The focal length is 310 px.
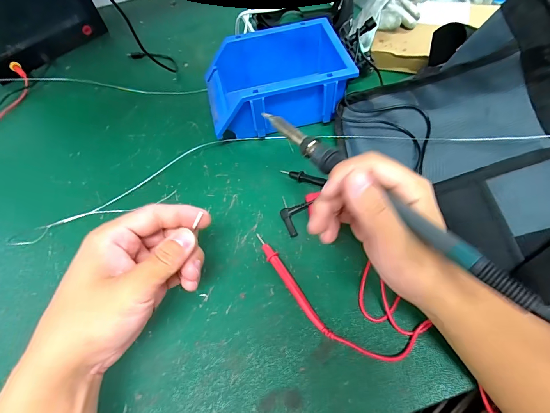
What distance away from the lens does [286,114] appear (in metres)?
0.410

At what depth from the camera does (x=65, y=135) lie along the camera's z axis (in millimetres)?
451

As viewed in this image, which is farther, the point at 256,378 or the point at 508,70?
the point at 508,70

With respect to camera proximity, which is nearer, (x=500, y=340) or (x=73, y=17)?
(x=500, y=340)

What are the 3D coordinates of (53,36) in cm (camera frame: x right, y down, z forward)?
(-38.0, -29.1, 52.6)

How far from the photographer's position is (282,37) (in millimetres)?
424

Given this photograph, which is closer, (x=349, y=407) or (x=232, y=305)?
(x=349, y=407)

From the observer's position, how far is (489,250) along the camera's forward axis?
10.63 inches

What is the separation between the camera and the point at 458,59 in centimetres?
33.0

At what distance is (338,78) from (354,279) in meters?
0.227

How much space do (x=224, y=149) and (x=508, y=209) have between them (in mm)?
317

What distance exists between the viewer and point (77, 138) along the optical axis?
0.444 metres

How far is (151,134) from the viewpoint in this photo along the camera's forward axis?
0.438 metres

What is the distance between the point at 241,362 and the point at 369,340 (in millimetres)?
120

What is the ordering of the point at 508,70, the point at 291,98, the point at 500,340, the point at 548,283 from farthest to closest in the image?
the point at 291,98
the point at 508,70
the point at 548,283
the point at 500,340

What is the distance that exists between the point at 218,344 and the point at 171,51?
0.482 meters

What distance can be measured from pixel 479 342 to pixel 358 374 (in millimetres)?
100

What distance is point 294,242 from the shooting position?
13.25 inches

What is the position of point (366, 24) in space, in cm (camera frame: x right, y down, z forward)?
(12.2, -24.1, 40.8)

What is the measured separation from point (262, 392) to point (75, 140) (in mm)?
417

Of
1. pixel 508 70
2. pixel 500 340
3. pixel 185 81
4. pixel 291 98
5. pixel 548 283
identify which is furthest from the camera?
pixel 185 81

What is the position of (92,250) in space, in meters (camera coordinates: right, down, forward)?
(-0.124, 0.030, 0.209)

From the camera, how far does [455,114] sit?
350 millimetres
